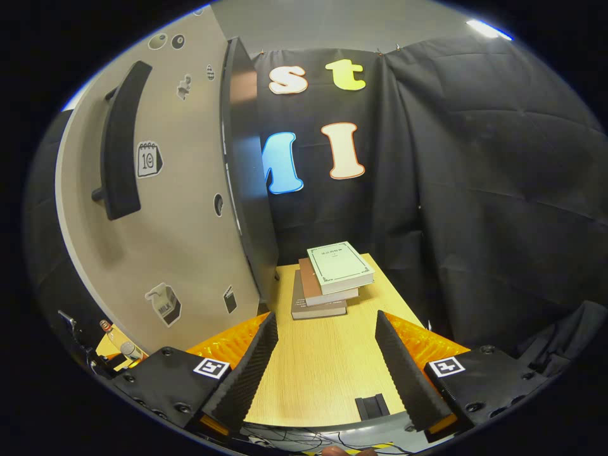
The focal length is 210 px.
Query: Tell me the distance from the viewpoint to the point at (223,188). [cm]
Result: ~34.8 cm
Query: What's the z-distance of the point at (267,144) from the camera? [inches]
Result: ~28.3 in
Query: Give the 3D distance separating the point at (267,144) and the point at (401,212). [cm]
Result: ~63.3 cm
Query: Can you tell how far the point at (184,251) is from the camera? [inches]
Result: ~8.2 in
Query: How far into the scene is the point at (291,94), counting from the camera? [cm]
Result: ~69.4 cm
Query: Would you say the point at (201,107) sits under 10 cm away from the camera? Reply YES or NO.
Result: NO
